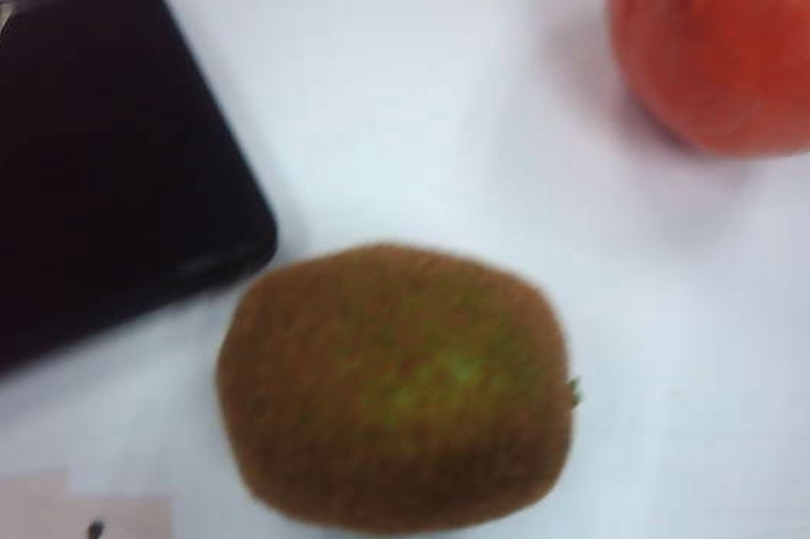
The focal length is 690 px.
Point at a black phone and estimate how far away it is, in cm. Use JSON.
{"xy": [102, 192], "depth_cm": 15.5}
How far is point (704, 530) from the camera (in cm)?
17.9
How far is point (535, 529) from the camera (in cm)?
17.0
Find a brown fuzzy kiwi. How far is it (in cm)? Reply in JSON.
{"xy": [393, 388], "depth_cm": 11.5}
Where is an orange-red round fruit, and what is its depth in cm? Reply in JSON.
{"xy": [750, 71], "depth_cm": 13.8}
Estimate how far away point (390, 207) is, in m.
0.179
